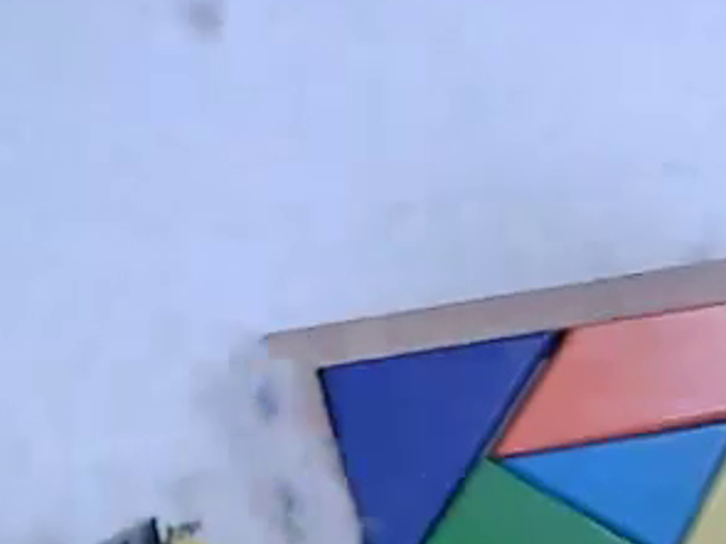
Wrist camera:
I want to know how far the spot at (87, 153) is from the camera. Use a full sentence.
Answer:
The distance between the lens and the spot at (87, 153) is 231mm.
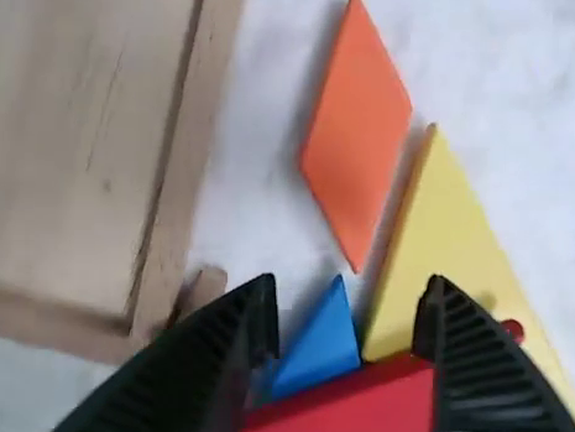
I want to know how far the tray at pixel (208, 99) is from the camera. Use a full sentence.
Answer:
The distance between the lens and the tray at pixel (208, 99) is 162mm.
